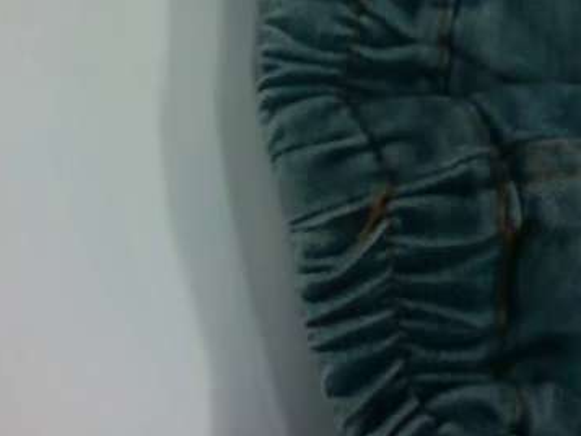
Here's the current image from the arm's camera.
[request] How much distance separates the camera from the spot at pixel (85, 324)?
[reply] 193 mm
[request] Report the depth value at the spot at pixel (324, 152).
[reply] 215 mm
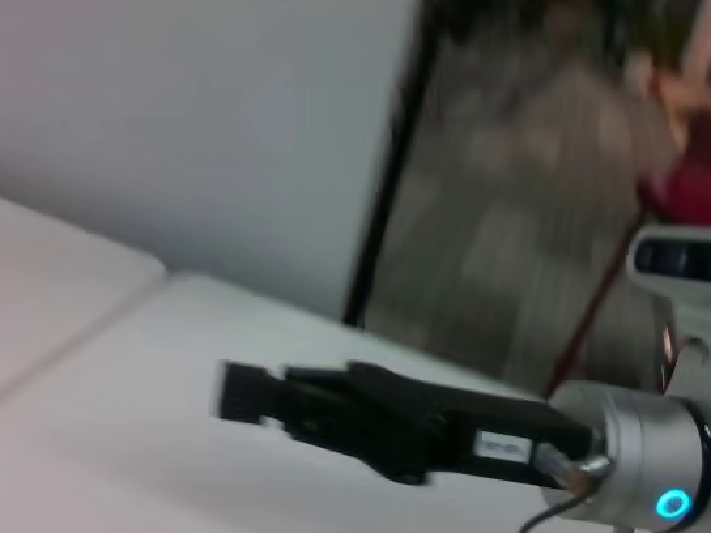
[request] How much distance separates the camera from the spot at pixel (434, 152)?
[reply] 3540 mm
[request] Report the depth value at the spot at pixel (492, 276).
[reply] 2515 mm
